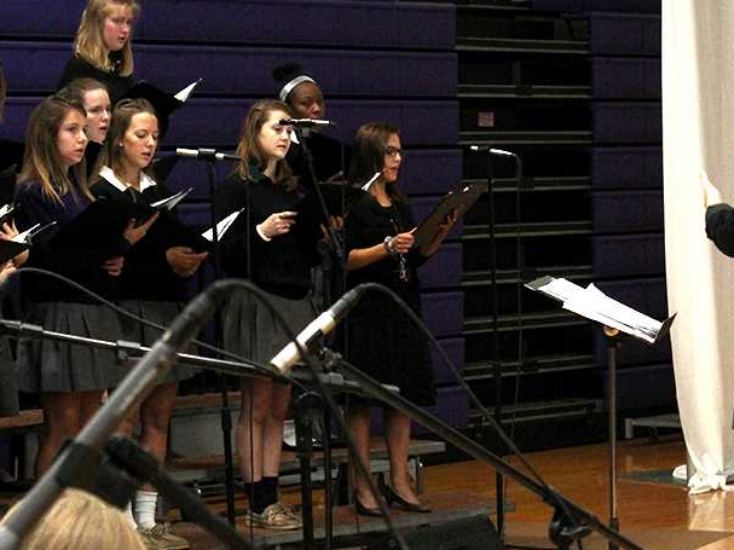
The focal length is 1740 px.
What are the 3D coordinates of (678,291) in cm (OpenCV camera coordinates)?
(146, 8, 826)

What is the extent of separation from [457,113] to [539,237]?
1000mm

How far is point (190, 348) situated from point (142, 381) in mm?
4653

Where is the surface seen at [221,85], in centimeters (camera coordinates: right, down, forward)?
(-68, -90, 818)

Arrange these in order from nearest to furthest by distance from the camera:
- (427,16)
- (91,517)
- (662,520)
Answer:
(91,517)
(662,520)
(427,16)

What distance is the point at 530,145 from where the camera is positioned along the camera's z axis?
31.7 feet

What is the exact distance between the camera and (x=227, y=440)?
574 centimetres

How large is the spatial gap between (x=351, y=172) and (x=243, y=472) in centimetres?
134

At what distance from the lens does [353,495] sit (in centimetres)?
695

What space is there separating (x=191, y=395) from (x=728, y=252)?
3.68m

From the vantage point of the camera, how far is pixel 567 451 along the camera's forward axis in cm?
935

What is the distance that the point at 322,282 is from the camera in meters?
7.28

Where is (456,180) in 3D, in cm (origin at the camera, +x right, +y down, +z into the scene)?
(46, -49, 897)

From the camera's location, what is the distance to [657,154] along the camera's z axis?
33.1ft

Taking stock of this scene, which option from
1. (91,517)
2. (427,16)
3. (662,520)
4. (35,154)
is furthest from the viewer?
(427,16)

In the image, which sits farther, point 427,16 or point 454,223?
point 427,16

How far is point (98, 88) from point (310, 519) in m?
2.25

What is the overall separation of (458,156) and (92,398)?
354 centimetres

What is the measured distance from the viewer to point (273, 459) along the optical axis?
6524 mm

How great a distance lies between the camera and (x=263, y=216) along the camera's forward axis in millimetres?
6533

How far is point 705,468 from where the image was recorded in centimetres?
832

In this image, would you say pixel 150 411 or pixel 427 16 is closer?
pixel 150 411

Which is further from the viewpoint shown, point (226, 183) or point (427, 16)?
point (427, 16)
